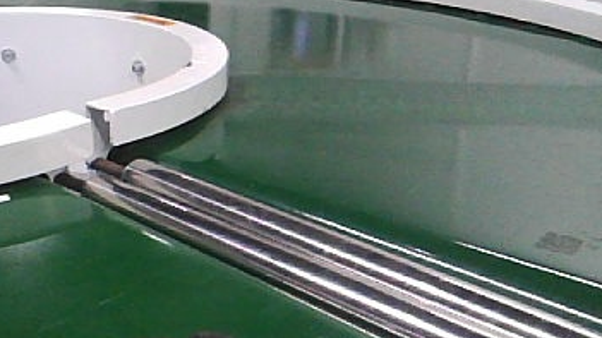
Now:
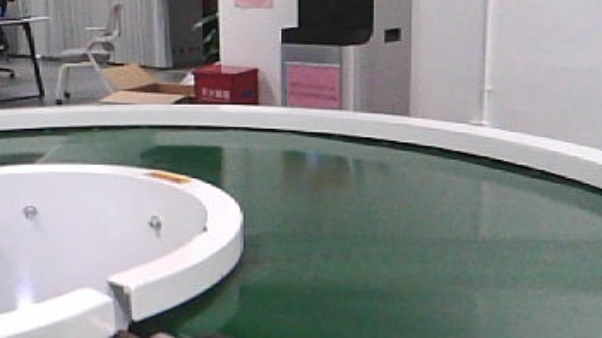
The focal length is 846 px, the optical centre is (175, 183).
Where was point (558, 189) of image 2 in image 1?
[553, 40]
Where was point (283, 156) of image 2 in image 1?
[272, 12]
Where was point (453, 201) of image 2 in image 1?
[445, 50]
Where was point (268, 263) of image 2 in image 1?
[254, 102]
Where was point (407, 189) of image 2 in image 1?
[398, 39]
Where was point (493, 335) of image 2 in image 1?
[479, 165]
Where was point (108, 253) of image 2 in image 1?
[89, 98]
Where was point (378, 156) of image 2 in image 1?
[369, 12]
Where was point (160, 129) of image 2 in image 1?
out of view
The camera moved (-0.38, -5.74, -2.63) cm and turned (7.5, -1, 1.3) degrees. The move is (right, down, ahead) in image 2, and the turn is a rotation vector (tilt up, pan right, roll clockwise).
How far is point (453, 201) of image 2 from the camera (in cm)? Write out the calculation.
Same point in image 1: (445, 50)
Lens distortion: small
Corrected for the turn = (445, 50) rotated by (-7.5, 1, -1.3) degrees = (456, 155)
Parallax in y = 155 − 201 = -46 px
Pixels from centre = 155 − 183 = -28 px
Depth = (focal length × move down − pixels from centre × move ahead) / parallax = (846 × (-5.74) − (-28) × (-2.63)) / (-46) = (-4856.04 − 73.64) / (-46) = -4929.68 / (-46) = 107.2 cm
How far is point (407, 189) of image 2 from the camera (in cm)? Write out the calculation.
Same point in image 1: (398, 39)
Lens distortion: small
Corrected for the turn = (398, 39) rotated by (-7.5, 1, -1.3) degrees = (409, 146)
Parallax in y = 146 − 189 = -43 px
Pixels from centre = 146 − 183 = -37 px
Depth = (focal length × move down − pixels from centre × move ahead) / parallax = (846 × (-5.74) − (-37) × (-2.63)) / (-43) = (-4856.04 − 97.31) / (-43) = -4953.35 / (-43) = 115.2 cm
